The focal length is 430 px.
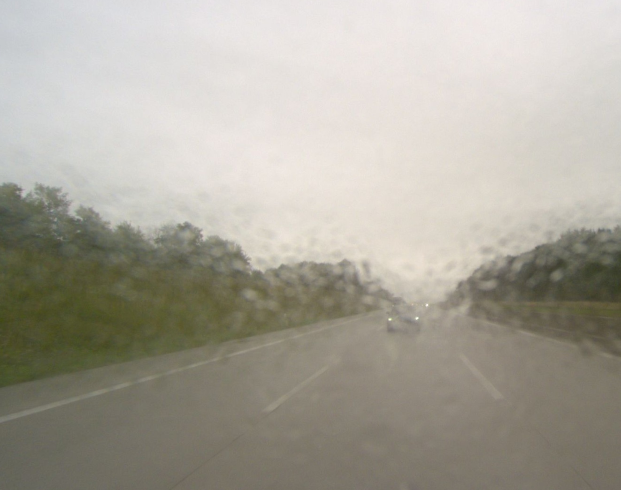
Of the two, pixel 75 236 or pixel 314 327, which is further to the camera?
pixel 75 236

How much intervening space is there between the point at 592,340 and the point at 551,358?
2.88 metres

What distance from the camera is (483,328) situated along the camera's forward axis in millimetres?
21815

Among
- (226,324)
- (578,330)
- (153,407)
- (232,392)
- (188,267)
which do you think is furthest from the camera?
(188,267)

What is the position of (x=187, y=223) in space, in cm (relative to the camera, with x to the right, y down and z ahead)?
(-1099, -168, 4728)

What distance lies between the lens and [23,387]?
38.0 ft

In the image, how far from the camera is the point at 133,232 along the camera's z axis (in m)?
43.1

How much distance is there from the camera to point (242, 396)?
8443mm

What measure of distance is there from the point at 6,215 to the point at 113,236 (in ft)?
34.0

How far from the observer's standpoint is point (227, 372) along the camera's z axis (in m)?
11.8

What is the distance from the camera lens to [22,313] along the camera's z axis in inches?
794

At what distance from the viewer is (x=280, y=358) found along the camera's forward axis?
46.0ft

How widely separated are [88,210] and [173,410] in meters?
35.6

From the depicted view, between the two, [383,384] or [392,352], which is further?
[392,352]

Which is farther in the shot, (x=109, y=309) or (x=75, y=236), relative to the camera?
(x=75, y=236)

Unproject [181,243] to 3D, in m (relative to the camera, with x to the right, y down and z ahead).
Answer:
(-11.29, 0.20, 45.84)

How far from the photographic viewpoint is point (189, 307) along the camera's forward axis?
30.6 metres

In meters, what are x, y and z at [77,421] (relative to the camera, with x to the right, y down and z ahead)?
(-3.46, 2.81, 7.53)

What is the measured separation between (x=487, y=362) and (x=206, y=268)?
44900 mm

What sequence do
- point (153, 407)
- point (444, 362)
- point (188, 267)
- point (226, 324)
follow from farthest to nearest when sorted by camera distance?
point (188, 267) → point (226, 324) → point (444, 362) → point (153, 407)

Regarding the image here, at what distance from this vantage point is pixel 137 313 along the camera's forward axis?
85.7 feet

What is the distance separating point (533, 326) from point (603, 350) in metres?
8.07

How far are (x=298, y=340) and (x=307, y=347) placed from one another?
11.9 feet
